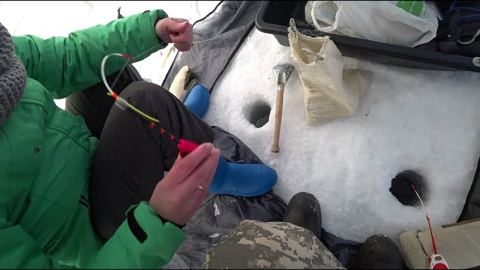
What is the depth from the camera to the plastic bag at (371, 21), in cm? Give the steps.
Opposite edges: (306, 22), (438, 22)
True size across the line of sight ≈ 33.5 cm
Apparent size = 438 - 306 = 132 px
Focal length ≈ 310 px
Distance from the camera = focal length × true size / apparent size = 310 × 33.5 / 132 = 78.7 cm
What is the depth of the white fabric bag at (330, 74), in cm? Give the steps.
Opposite edges: (291, 18), (317, 124)
True size across the line of sight ≈ 28.4 cm
Apparent size = √((317 - 291)² + (124 - 18)²) = 109 px
Distance from the camera = focal length × true size / apparent size = 310 × 28.4 / 109 = 80.8 cm
